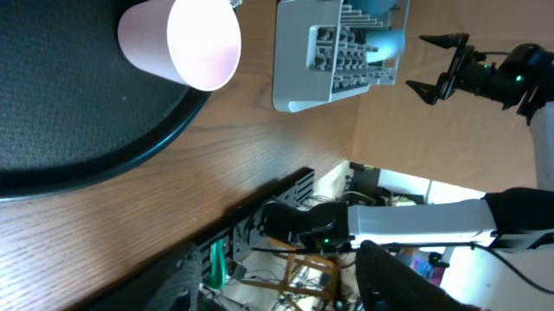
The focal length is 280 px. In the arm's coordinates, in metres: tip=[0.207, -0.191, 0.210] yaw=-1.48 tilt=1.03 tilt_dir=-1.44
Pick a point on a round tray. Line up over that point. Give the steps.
Round tray: pixel (93, 115)
Where the gripper would land: (15, 136)
Gap right in the image ~ 0.054 m
Gap up in the image ~ 0.003 m
Image right, in the arm's axes = (cos(yaw), sin(yaw)) = (cos(-1.48), sin(-1.48)) = (0.091, -0.996)
Image up, in the arm's axes = (-sin(yaw), cos(yaw)) = (0.996, 0.091)
Move = gap right * image right + gap up * image up = 0.054 * (0.091, -0.996) + 0.003 * (0.996, 0.091) = (0.008, -0.054) m
New position = tip + move = (0.207, -0.191) + (0.008, -0.054) = (0.215, -0.245) m
Length of the move = sqrt(0.008**2 + (-0.054)**2) = 0.055 m
Lined up before the move (within 0.02 m)? 0.055 >= 0.02, so no
